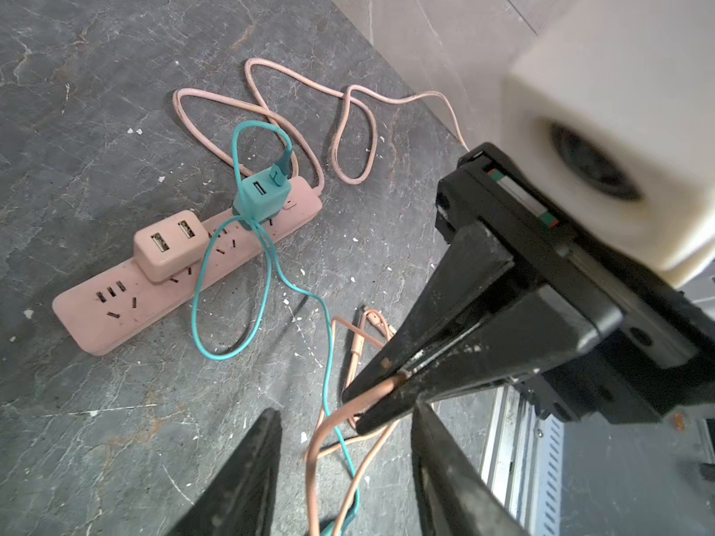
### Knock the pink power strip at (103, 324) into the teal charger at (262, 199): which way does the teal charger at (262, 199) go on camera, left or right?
Right

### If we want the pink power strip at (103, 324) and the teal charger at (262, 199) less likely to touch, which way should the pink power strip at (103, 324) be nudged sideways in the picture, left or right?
Left

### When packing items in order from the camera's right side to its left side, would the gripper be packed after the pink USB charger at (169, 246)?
No

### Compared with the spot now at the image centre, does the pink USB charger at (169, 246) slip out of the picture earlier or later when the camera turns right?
Earlier

